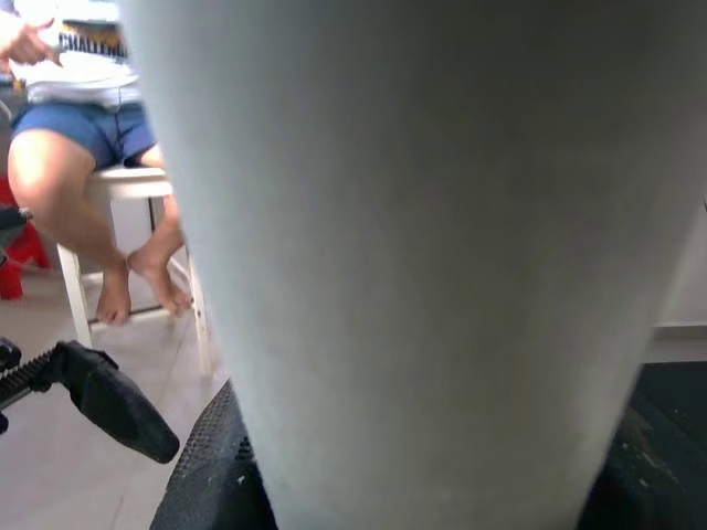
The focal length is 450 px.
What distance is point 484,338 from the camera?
0.176 feet

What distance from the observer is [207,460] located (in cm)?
6.2

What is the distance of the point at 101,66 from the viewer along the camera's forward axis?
104.7 centimetres

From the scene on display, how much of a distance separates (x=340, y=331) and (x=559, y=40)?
3.9 centimetres

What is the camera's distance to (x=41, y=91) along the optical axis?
1003 millimetres

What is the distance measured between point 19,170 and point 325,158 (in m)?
1.105

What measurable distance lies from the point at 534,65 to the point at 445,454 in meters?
0.049

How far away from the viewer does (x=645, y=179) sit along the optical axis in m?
0.050

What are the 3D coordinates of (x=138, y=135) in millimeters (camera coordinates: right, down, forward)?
(-525, -311, 1079)

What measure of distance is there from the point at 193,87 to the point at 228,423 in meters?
0.047

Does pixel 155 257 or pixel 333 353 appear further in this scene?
pixel 155 257

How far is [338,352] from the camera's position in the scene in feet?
0.181

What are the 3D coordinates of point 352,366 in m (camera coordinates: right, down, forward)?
(0.000, 0.013, 0.055)

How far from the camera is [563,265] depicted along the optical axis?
5.1 cm

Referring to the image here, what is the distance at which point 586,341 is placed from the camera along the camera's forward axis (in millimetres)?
56

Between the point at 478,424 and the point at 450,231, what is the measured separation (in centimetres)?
2.7

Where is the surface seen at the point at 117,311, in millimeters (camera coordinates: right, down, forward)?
(-629, 131, 1181)

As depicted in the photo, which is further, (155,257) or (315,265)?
(155,257)

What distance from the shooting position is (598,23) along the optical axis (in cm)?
4.2

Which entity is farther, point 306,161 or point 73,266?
point 73,266
